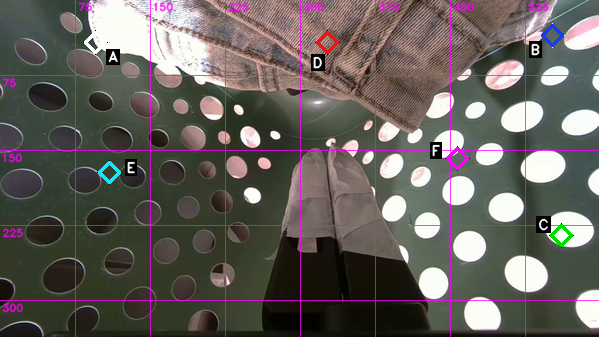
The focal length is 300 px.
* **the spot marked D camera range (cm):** 10.4
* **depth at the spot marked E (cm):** 17.1
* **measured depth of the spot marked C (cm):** 11.7
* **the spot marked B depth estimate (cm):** 15.1
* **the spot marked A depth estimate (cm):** 17.6
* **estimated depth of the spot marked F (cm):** 16.3
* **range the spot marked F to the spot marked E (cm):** 19.6
